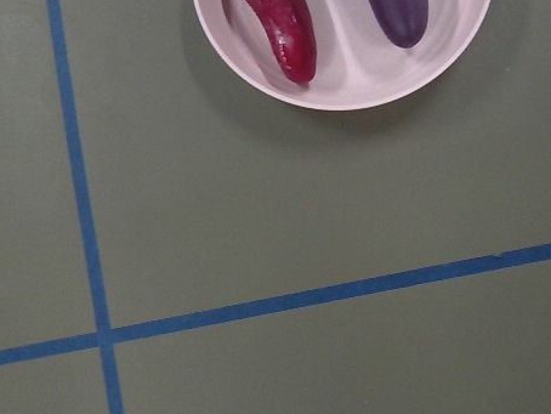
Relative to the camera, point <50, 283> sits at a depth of 16.4 in.
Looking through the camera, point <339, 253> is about 15.0 in away.
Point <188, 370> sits 15.4 in from the camera.
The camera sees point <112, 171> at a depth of 16.3 in.
